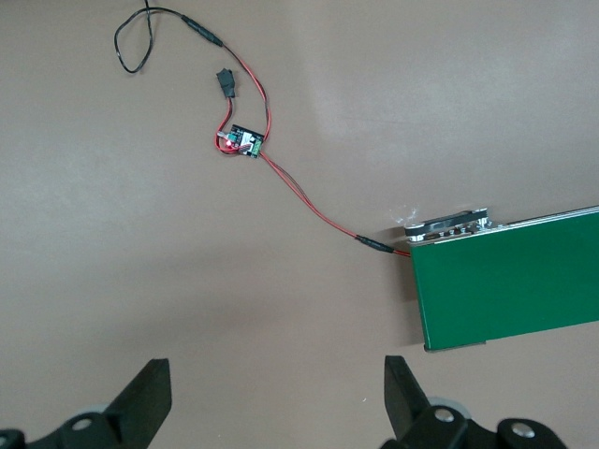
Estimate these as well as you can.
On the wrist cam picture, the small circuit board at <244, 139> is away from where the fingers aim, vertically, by 0.16 m up.
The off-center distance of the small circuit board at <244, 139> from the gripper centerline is 0.07 m left.
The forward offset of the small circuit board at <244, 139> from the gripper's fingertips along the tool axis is 0.37 m.
